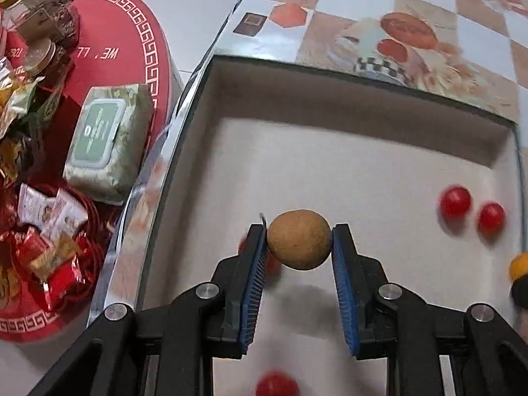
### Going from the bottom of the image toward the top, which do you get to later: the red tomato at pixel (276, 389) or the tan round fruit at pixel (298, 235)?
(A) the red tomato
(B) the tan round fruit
(B) the tan round fruit

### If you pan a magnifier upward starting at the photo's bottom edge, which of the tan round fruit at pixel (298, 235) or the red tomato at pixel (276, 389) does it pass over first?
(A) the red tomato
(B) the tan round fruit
(A) the red tomato

